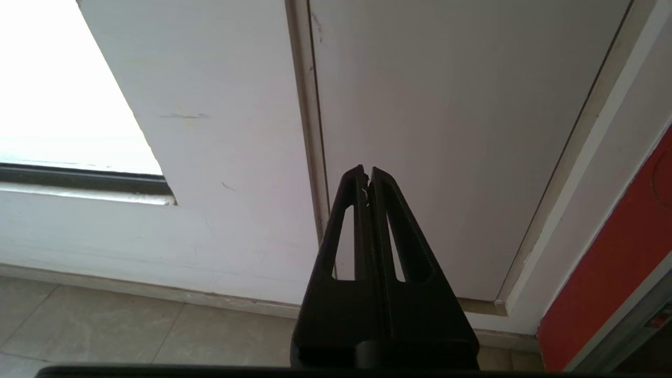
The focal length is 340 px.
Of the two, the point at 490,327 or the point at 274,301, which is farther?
the point at 274,301

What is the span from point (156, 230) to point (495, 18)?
103.8cm

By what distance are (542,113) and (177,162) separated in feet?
2.648

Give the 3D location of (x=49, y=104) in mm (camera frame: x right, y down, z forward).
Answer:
(-763, -230, 905)

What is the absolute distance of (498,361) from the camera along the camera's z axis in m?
1.089

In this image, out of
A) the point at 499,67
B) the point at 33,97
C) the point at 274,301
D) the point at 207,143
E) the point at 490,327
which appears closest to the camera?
the point at 499,67

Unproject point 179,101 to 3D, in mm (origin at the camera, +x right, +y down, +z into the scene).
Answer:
(-335, -193, 726)

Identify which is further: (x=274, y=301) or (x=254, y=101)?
(x=274, y=301)

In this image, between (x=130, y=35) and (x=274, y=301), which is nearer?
(x=130, y=35)

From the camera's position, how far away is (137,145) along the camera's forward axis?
0.937m

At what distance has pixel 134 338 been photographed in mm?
1227

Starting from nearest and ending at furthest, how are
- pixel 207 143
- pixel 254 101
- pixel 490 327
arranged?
pixel 254 101 → pixel 207 143 → pixel 490 327

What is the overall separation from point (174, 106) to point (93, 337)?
102.8 centimetres

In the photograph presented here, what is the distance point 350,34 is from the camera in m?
0.601

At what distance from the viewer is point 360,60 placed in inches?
24.69

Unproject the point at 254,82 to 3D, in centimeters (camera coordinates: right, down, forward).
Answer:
(-15.9, -21.2, 66.5)

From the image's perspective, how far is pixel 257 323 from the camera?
48.76 inches

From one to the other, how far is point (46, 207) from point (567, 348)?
1.559 meters

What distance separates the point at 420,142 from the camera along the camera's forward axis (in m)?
0.716

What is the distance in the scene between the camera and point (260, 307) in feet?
4.040

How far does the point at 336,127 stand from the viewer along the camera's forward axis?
2.392 feet

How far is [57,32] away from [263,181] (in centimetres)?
55.3

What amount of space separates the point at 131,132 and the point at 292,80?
1.754ft
